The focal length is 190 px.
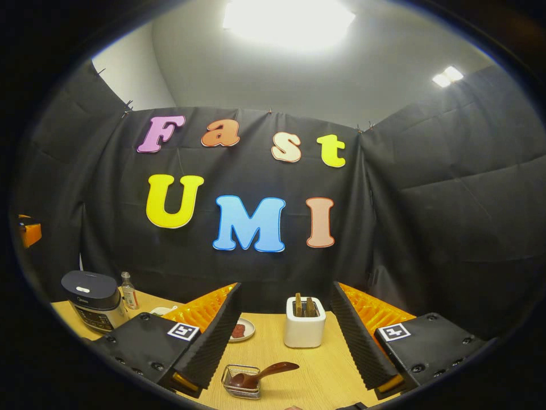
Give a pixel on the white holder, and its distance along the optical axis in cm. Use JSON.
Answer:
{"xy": [305, 328], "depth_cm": 41.3}

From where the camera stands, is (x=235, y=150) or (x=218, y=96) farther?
(x=218, y=96)

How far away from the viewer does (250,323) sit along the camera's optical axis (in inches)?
23.03

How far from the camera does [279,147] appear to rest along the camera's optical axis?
1.108 m

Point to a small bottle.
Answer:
(128, 290)

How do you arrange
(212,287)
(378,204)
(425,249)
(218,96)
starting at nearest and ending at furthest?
1. (425,249)
2. (212,287)
3. (378,204)
4. (218,96)

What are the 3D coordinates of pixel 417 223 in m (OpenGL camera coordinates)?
(0.694, -0.100, -0.685)

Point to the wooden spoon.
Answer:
(268, 373)

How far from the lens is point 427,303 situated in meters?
0.485

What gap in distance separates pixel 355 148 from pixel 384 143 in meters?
0.249

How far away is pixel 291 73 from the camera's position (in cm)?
163.3

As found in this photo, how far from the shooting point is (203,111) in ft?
3.498

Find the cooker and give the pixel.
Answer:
(93, 299)

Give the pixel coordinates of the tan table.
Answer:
(316, 364)

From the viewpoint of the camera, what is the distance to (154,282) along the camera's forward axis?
0.781 m

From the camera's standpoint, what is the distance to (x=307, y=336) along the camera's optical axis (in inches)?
16.04

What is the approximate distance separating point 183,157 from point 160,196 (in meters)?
0.294

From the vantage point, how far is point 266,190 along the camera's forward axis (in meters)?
1.017

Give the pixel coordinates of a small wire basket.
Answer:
[242,380]

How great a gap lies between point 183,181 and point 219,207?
0.902 feet

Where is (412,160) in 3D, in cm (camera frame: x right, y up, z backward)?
(75.1, 28.1, -76.0)

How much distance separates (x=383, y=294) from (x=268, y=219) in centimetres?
81.5

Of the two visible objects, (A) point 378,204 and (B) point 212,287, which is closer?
(B) point 212,287
